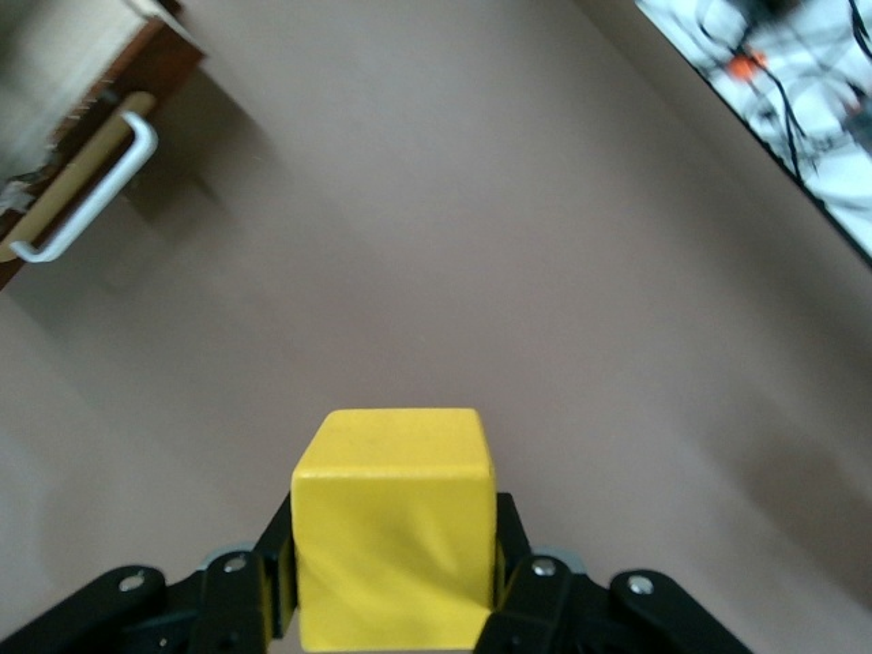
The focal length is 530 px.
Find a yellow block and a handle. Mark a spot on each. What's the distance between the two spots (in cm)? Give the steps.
Yellow block: pixel (391, 484), depth ~ 12.4 cm
Handle: pixel (143, 146), depth ~ 45.4 cm
Difference in the image plane ~ 31.4 cm
Depth difference = 45.4 - 12.4 = 33.0 cm
Distance = sqrt(difference in the image plane**2 + depth difference**2) = sqrt(31.4**2 + 33.0**2) = 45.6 cm
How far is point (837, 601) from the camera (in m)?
0.605
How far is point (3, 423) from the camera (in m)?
0.653
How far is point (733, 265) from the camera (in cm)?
57.5
